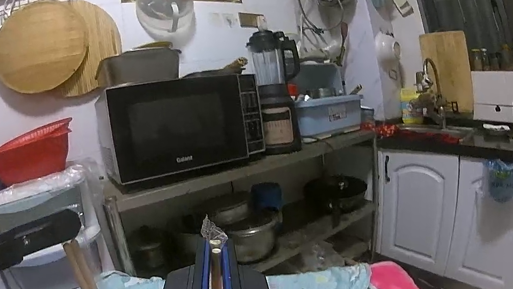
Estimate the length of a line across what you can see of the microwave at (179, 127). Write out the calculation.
True size ≈ 25.8 cm
Opposite edges: (174, 80), (185, 172)
Apparent size = sqrt((185 - 174)^2 + (172 - 80)^2) = 93 px
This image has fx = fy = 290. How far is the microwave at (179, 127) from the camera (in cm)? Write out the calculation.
Distance = focal length * true size / apparent size = 290 * 25.8 / 93 = 80.5 cm
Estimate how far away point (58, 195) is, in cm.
66.8
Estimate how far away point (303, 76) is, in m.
1.191
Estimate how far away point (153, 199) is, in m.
0.741
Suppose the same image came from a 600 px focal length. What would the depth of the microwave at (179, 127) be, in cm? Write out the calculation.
Distance = focal length * true size / apparent size = 600 * 25.8 / 93 = 166.5 cm
